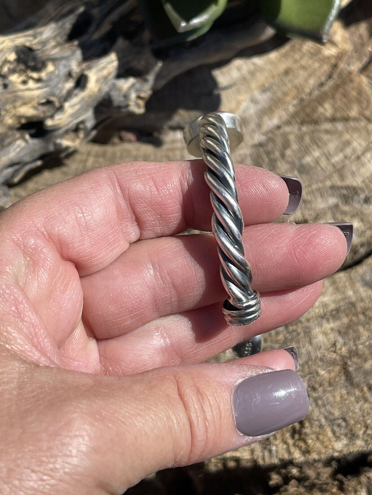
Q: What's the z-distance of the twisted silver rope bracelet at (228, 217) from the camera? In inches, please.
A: About 6.5 inches.
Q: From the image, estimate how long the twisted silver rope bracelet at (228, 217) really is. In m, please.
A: About 0.059 meters.
